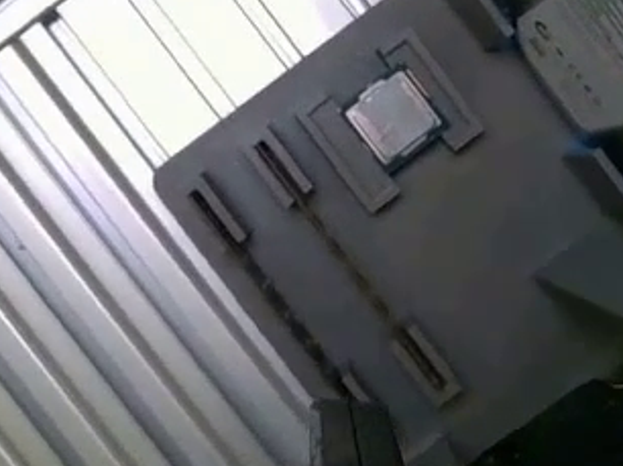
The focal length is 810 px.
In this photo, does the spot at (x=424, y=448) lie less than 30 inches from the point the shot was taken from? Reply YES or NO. YES.
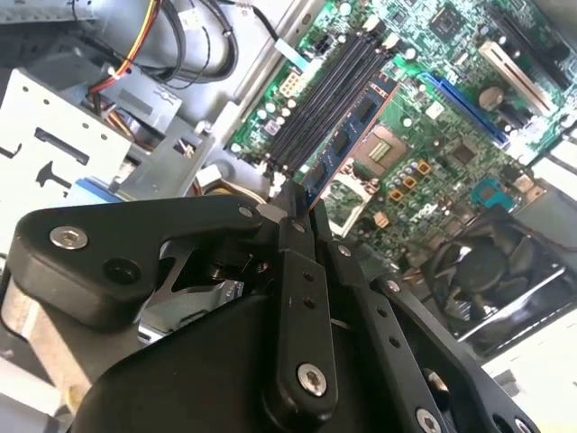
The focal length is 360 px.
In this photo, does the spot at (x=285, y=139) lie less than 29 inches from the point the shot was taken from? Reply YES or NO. YES.
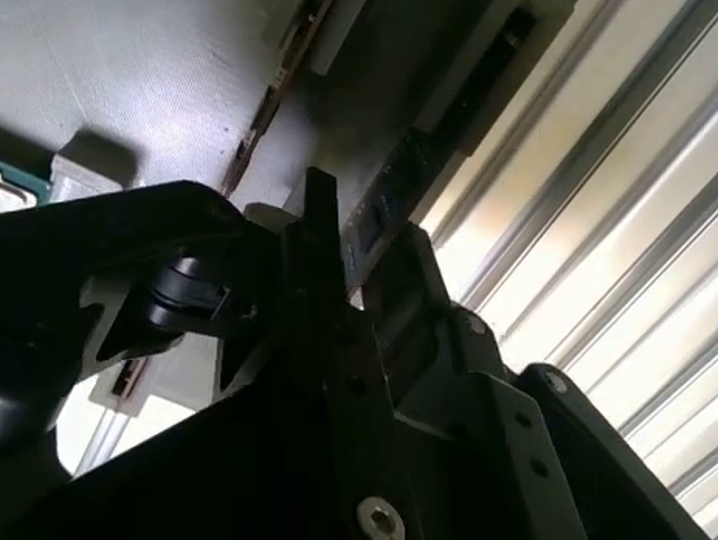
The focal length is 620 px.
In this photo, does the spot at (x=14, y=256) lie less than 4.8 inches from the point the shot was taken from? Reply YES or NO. YES.
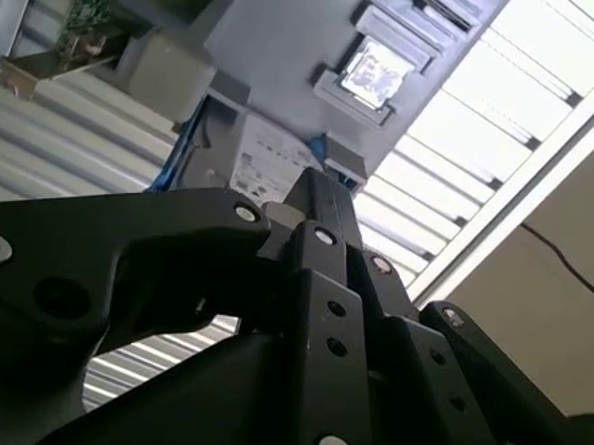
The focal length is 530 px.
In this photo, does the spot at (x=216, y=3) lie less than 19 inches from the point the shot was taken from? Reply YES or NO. YES.
